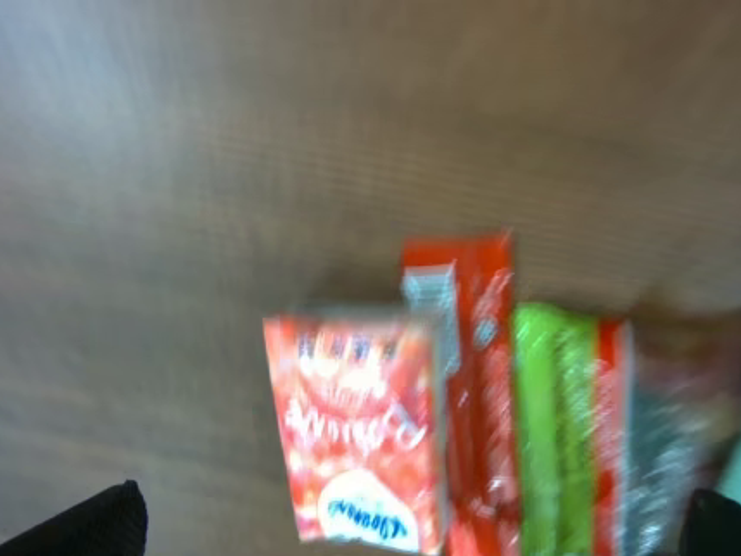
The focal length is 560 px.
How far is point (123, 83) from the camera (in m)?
0.176
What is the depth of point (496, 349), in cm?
18.4
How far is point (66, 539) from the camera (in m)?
0.074
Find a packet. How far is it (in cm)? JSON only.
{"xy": [351, 363], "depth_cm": 15.8}
